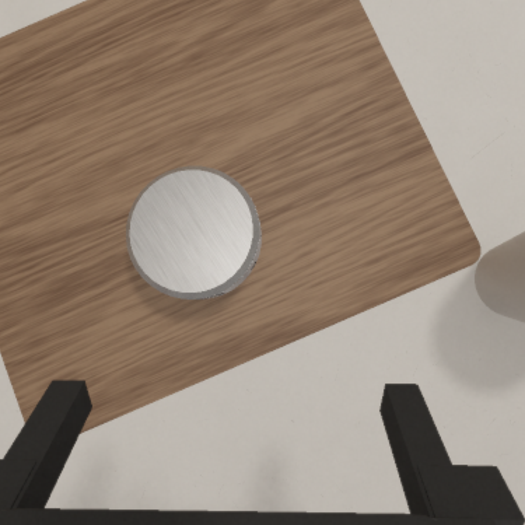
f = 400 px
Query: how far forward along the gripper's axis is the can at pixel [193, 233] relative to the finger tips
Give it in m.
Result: 0.130
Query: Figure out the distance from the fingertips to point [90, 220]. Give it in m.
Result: 0.206
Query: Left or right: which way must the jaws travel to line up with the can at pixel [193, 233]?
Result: left
